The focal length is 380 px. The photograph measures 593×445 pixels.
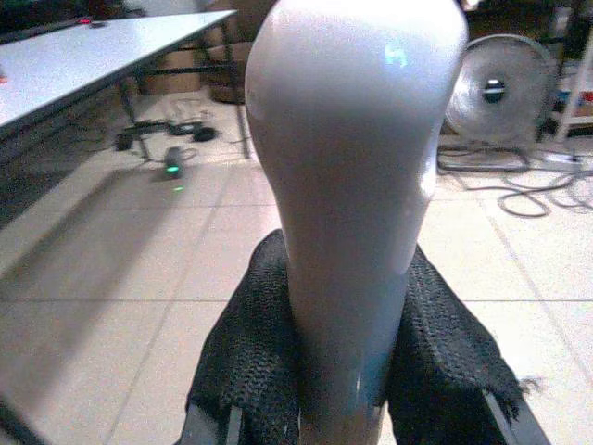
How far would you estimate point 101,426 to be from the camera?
0.80 meters

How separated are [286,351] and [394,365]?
0.066 feet

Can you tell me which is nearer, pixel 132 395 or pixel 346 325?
pixel 346 325

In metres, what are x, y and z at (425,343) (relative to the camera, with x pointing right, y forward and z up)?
(0.019, 0.058, -0.018)

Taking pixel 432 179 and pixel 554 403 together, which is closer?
pixel 432 179

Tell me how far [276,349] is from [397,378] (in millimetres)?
23

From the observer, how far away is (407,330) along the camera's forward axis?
61 mm

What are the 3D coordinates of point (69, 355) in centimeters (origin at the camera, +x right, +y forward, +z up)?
(-57.5, 93.5, -32.6)

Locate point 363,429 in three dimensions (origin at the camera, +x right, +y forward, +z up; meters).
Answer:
(0.013, 0.074, -0.040)

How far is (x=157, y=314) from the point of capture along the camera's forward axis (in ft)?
3.33

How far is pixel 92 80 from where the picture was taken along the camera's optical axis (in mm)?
712

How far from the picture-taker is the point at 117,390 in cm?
85.9

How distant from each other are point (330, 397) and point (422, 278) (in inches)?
1.05

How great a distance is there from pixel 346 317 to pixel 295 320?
0.01 meters

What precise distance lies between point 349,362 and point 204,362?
0.076 ft

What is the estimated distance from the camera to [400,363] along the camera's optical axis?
62 mm

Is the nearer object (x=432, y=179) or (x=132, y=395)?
(x=432, y=179)

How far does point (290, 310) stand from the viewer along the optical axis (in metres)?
0.06

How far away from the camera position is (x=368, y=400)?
0.223ft

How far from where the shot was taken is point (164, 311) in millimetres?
1024
